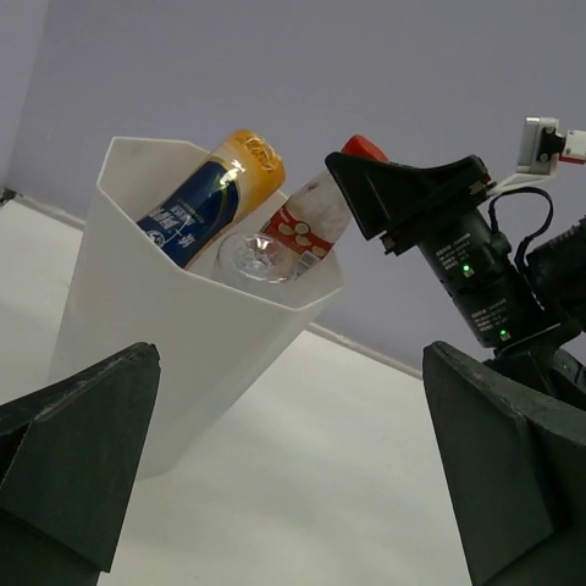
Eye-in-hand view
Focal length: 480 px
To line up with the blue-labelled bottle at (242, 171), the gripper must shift left.
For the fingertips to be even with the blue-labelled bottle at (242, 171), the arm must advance 264 millimetres.
